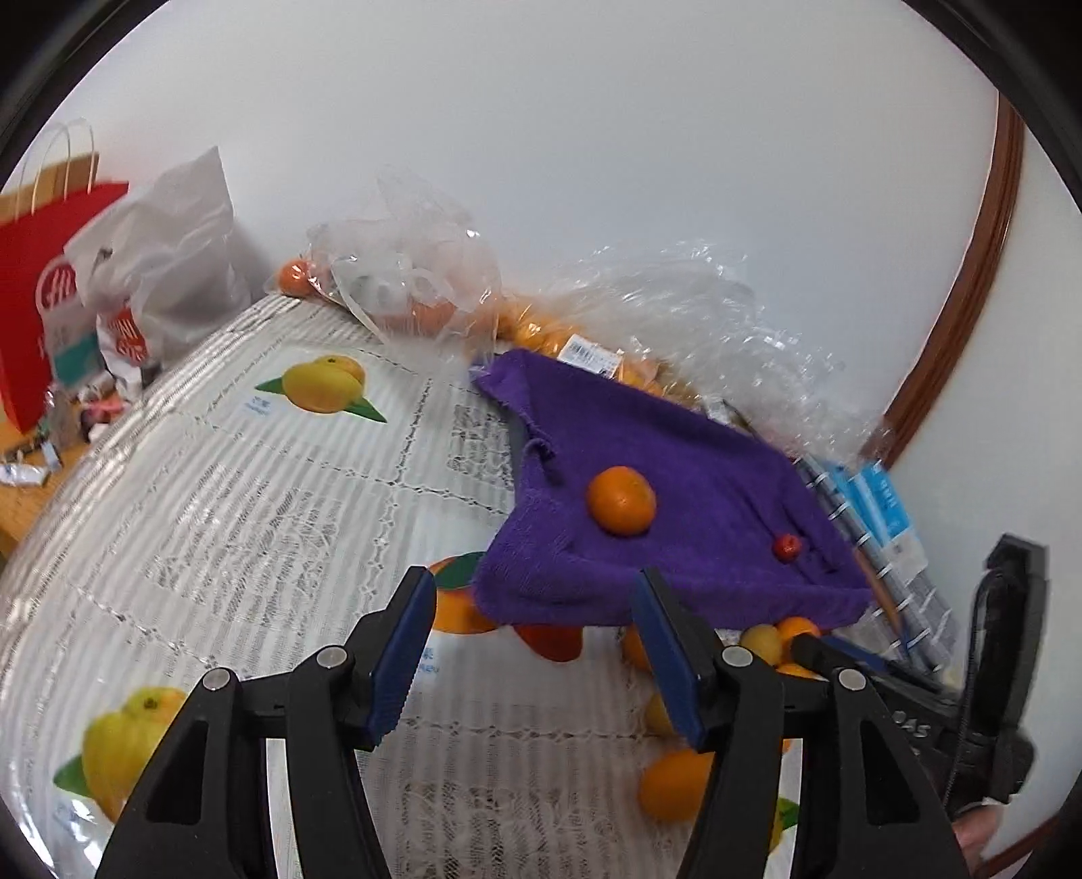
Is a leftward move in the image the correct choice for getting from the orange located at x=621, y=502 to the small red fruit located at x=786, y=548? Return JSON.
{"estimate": "no"}

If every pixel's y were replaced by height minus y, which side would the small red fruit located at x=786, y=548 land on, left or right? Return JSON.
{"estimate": "right"}

